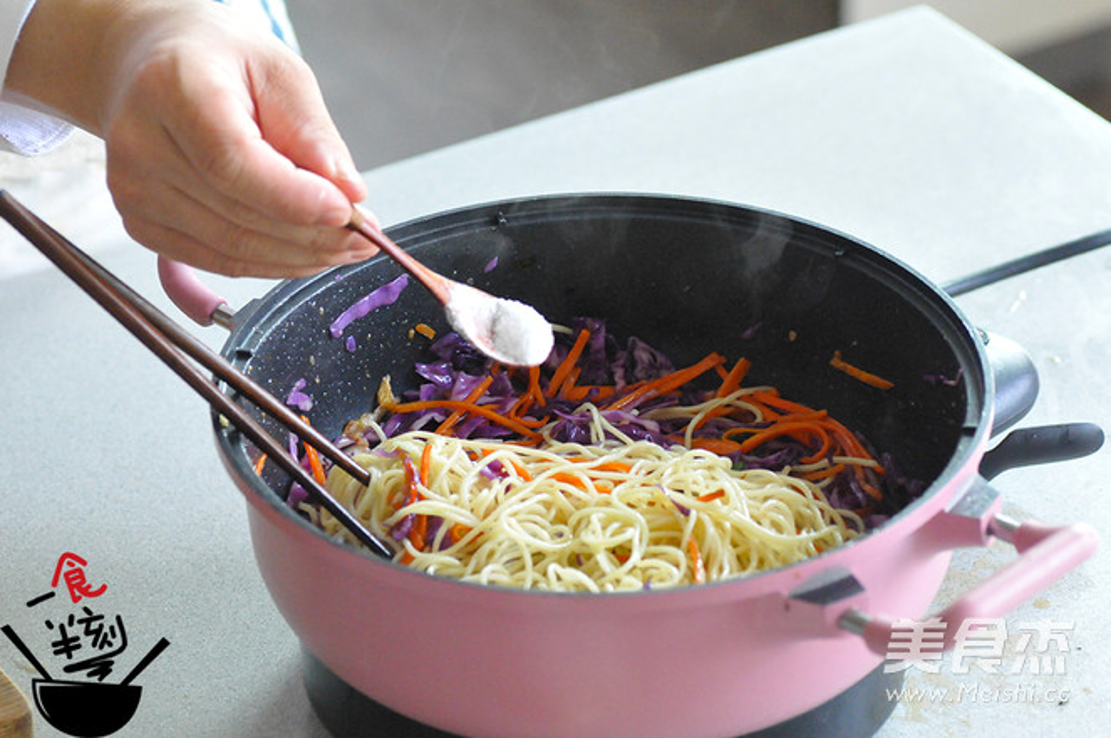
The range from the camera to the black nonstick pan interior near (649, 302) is 85.8 centimeters.
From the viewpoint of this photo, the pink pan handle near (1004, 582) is 59.5 centimeters away.
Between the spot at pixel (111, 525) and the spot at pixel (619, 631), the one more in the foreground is the spot at pixel (619, 631).
